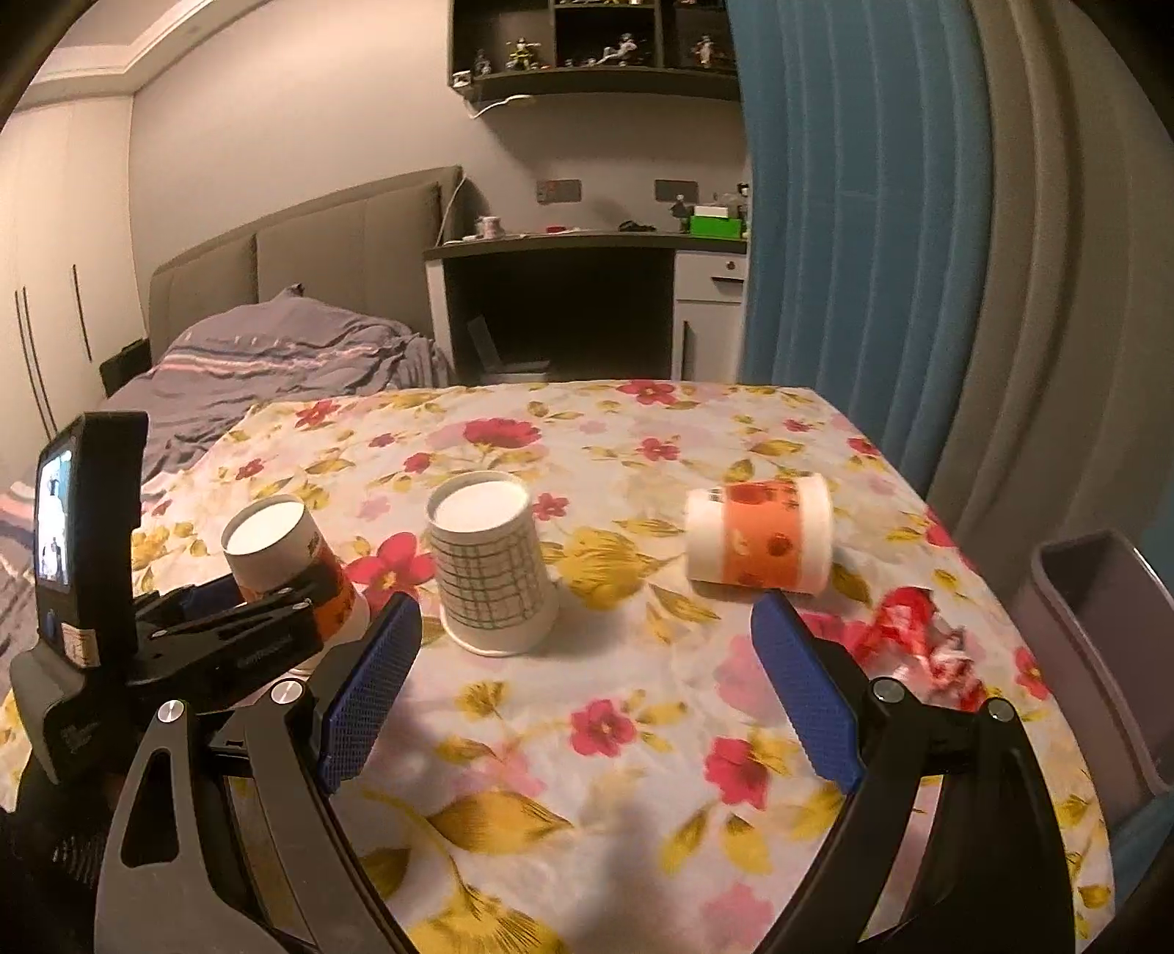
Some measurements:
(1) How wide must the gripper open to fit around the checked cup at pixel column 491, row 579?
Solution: ~5.3 cm.
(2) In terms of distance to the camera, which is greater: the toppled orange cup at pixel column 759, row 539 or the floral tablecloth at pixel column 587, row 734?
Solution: The toppled orange cup.
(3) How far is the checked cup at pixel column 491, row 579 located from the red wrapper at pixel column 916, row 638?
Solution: ~20.8 cm.
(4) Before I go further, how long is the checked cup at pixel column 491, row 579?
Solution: ~9.7 cm.
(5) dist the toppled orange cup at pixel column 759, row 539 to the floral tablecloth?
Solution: ~13.0 cm.
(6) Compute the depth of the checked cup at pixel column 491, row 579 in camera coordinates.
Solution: ~20.4 cm.
